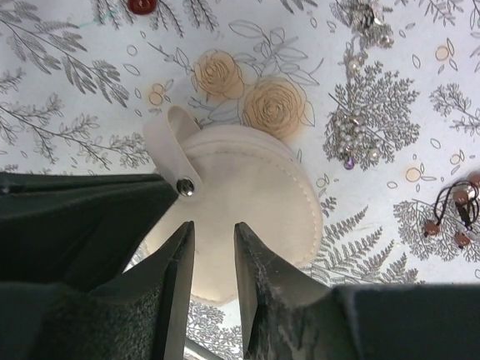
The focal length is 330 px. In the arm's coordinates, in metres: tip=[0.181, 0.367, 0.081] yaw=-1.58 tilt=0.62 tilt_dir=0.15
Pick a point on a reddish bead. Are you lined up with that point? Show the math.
Reddish bead: pixel (142, 4)
Spot straight below the gripper: (219, 213)
Offset right in the picture ≈ -0.050 m
Offset up in the picture ≈ 0.112 m
Picture right, in the arm's axes = (cos(yaw), sin(yaw)) = (cos(-1.58), sin(-1.58)) = (-0.009, -1.000)
Picture up, in the arm's axes = (-sin(yaw), cos(yaw)) = (1.000, -0.009)
Move = offset right × picture right + offset up × picture up = -0.050 × (-0.009, -1.000) + 0.112 × (1.000, -0.009) = (0.112, 0.049) m
New position = tip + move = (0.181, 0.367) + (0.112, 0.049) = (0.293, 0.416) m
Length of the move = √(0.112² + 0.049²) = 0.122 m
Lined up (within 0.02 m)? 0.122 ≥ 0.02, so no
